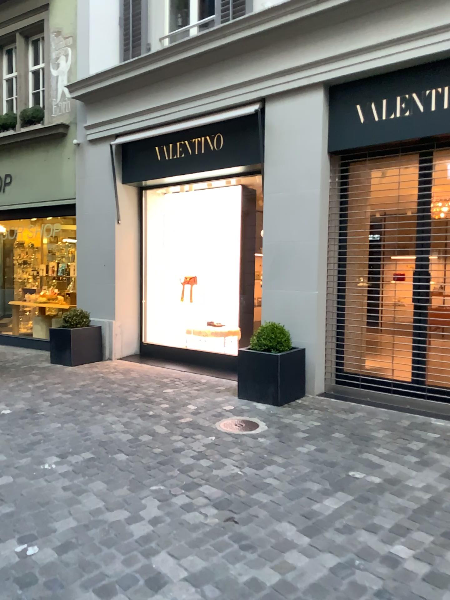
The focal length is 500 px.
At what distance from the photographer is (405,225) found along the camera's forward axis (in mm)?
4691

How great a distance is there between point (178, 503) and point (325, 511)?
804mm

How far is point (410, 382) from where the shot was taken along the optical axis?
4.73 metres

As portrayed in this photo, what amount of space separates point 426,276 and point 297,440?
6.46 feet

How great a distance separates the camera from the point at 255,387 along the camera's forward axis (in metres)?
4.88

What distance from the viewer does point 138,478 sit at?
3.08 m

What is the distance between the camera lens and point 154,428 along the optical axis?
4.02m

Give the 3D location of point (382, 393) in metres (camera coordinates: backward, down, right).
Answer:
(-4.79, 0.97, 1.53)

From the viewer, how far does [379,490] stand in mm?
2904

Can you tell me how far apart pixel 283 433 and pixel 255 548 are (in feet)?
5.26

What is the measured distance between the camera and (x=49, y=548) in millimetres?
2332

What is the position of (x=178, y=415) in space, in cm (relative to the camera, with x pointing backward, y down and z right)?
(-440, 108, -41)

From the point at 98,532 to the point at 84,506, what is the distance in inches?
11.8

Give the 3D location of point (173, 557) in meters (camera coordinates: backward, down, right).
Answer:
(-2.25, 1.20, -0.23)

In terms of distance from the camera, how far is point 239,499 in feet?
9.18

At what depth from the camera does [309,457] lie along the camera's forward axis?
3414mm
